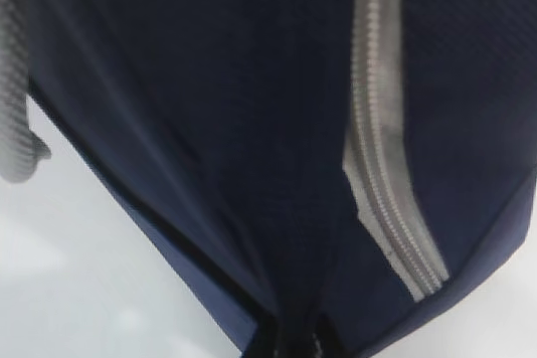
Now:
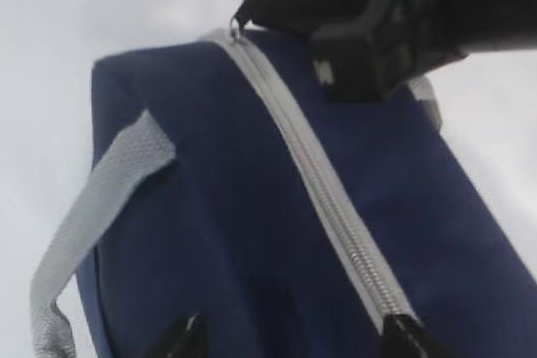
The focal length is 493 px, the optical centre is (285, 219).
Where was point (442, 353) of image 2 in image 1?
on the gripper
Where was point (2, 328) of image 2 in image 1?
[18, 245]
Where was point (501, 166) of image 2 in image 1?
out of view
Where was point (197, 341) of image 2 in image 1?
on the gripper
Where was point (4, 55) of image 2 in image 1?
out of view
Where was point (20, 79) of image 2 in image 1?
out of view
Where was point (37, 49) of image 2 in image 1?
out of view
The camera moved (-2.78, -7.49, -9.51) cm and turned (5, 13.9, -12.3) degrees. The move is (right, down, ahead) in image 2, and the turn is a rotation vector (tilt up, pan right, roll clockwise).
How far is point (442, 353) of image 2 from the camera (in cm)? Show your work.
Match in image 1: it moves with the camera, so can't triangulate
Depth: about 9.6 cm
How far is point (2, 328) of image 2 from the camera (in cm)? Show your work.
Match in image 1: (18, 245)
Lens distortion: small
Corrected for the turn = (18, 245) rotated by (-5, -13.9, 12.3) degrees = (-169, 214)
Shift in x = -169 - 2 = -171 px
Pixels from centre = -169 - 285 = -454 px
Depth = (focal length * move right - pixels from centre * move ahead) / shift = (493 * (-2.78) - (-454) * (-9.51)) / (-171) = (-1370.54 - 4317.54) / (-171) = -5688.08 / (-171) = 33.3 cm
